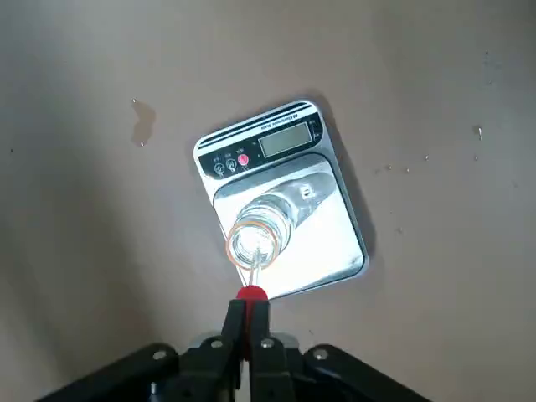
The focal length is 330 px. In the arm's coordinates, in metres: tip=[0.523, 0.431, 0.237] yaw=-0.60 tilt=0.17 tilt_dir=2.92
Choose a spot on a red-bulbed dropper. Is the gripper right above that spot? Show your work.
Red-bulbed dropper: pixel (251, 293)
Where the gripper would land: (280, 244)
Offset right in the picture ≈ -0.001 m
Offset up in the picture ≈ 0.008 m, after correcting for the viewing angle (in raw pixels, the point is below the landing spot)
Picture right, in the arm's axes = (cos(yaw), sin(yaw)) = (cos(-0.60), sin(-0.60)) = (0.825, -0.565)
Picture up, in the arm's axes = (-sin(yaw), cos(yaw)) = (0.565, 0.825)
Move = offset right · picture right + offset up · picture up = -0.001 · (0.825, -0.565) + 0.008 · (0.565, 0.825) = (0.004, 0.007) m
Goal = tip + move = (0.523, 0.431) + (0.004, 0.007) = (0.527, 0.438) m
Length of the move = √(0.004² + 0.007²) = 0.008 m
Lined up (within 0.02 m)? 0.008 < 0.02, so yes
